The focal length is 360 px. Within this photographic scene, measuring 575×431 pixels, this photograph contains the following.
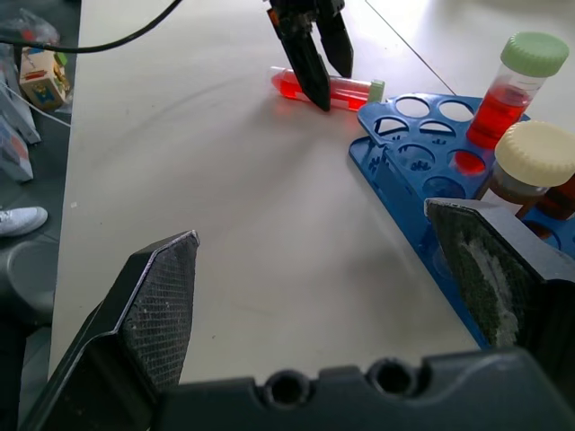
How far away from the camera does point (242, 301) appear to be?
0.236 metres

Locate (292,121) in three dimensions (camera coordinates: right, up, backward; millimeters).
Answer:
(9, 92, -350)

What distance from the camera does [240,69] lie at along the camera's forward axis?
39.9 cm

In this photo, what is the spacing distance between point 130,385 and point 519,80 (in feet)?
0.871

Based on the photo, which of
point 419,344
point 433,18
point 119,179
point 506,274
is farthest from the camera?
point 433,18

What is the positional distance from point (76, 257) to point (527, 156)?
28.0cm

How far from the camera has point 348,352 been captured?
0.724 feet

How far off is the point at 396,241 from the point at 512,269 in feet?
0.685

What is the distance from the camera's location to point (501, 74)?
9.01 inches

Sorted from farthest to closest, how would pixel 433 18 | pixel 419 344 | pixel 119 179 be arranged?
pixel 433 18 > pixel 119 179 > pixel 419 344

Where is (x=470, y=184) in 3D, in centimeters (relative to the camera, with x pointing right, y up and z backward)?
(13.3, 2.2, -25.1)

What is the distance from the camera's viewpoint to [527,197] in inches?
6.98

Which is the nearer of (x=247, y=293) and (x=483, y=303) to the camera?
(x=483, y=303)

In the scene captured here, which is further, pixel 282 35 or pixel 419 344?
pixel 282 35

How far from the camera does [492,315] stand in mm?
74

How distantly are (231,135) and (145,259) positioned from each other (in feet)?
0.899

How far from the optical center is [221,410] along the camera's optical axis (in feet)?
0.155

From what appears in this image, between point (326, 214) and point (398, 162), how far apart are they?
0.218ft

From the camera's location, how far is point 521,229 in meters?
0.071

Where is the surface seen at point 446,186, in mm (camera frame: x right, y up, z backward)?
(117, 21, -255)

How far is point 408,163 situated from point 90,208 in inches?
9.67

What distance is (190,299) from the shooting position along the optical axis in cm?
9.2
